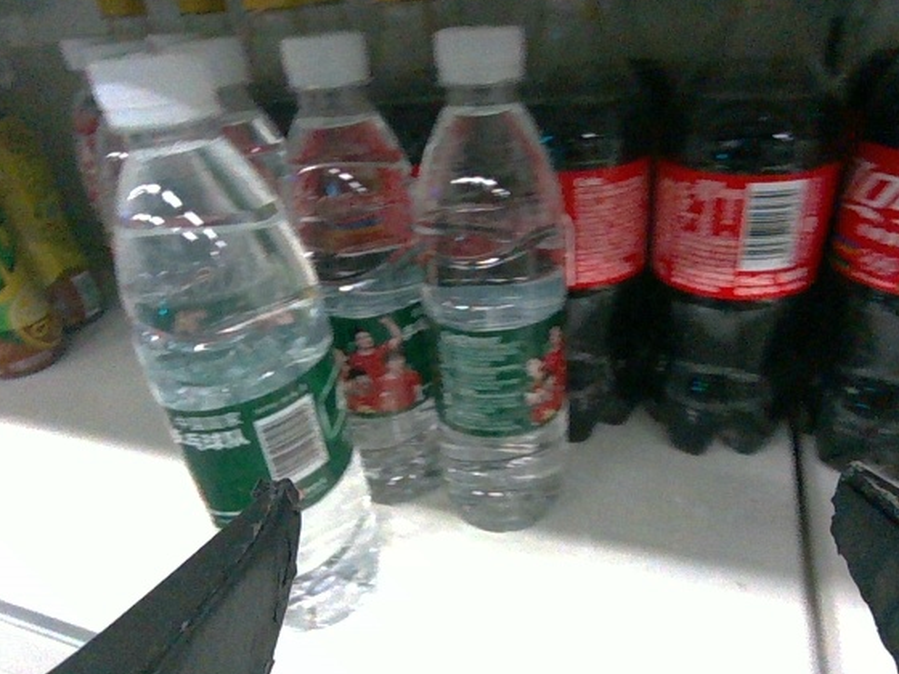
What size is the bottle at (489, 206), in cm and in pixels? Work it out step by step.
Actual size: about 21.9 cm
Opposite edges: (473, 28), (518, 528)
Size in pixels = sqrt((518 - 473)^2 + (528 - 28)^2) = 502 px
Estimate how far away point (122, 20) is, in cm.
37.2
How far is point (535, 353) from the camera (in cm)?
26.9
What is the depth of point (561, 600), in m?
0.280
